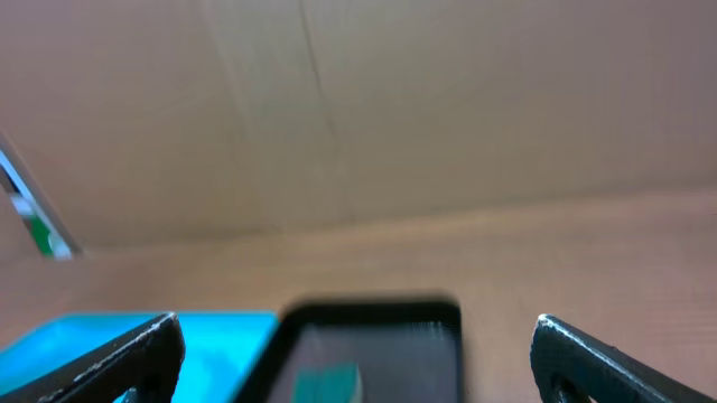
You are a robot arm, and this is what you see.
Need to know the nearer one: the spot at (118, 264) or the spot at (188, 289).
Answer:
The spot at (188, 289).
Need to know the nearer one: the spot at (471, 381) or the spot at (687, 121).
Answer:
The spot at (471, 381).
Need to know the nearer one: the spot at (453, 369) or the spot at (167, 288).
Answer:
The spot at (453, 369).
How far does the spot at (588, 169) lie from the point of view of this shot?
Answer:
21.7 inches.
Give an estimate of the distance between the spot at (188, 289) and the spot at (687, 121).
Answer:
30.2 inches.
